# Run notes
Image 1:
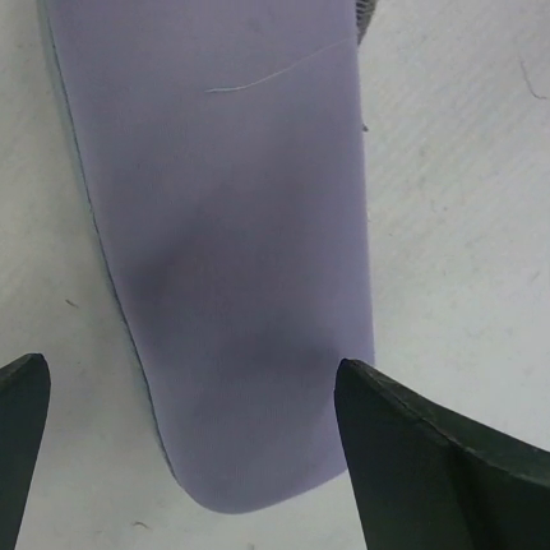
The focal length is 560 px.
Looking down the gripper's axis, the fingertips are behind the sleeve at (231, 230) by 41 mm.
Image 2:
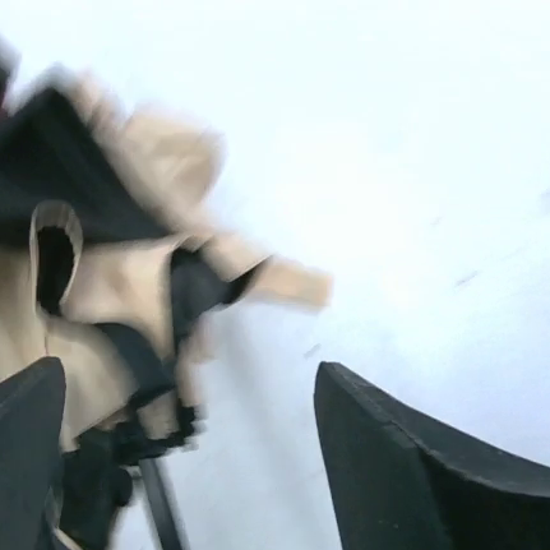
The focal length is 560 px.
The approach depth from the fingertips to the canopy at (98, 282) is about 43 mm.
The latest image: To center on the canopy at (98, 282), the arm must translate left.
